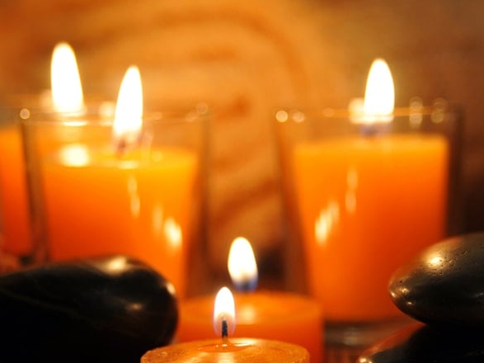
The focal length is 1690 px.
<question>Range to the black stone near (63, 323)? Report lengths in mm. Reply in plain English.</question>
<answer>The distance from the camera to the black stone near (63, 323) is 400 mm.</answer>
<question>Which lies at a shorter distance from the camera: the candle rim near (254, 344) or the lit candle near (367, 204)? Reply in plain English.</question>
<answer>Depth-wise, of the candle rim near (254, 344) and the lit candle near (367, 204), the nearer is the candle rim.</answer>
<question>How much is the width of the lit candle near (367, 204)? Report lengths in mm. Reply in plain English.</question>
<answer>The real width of the lit candle near (367, 204) is roughly 41 mm.</answer>
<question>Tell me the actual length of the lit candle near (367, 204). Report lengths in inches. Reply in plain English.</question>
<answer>The estimate for the length of the lit candle near (367, 204) is 2.8 in.</answer>
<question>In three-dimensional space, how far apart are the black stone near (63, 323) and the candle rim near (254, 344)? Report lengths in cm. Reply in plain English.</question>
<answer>Taking depth into account, the black stone near (63, 323) and the candle rim near (254, 344) are 4.7 cm apart.</answer>
